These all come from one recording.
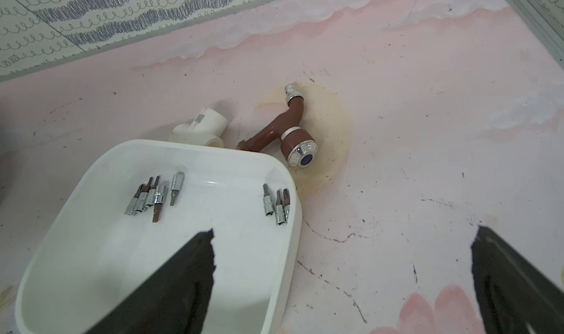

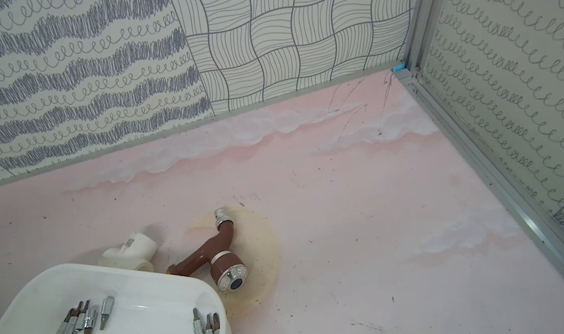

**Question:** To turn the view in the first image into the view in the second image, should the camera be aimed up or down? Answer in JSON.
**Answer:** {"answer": "up"}

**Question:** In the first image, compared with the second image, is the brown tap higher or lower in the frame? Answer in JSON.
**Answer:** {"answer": "higher"}

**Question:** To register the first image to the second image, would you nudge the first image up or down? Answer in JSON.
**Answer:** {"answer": "down"}

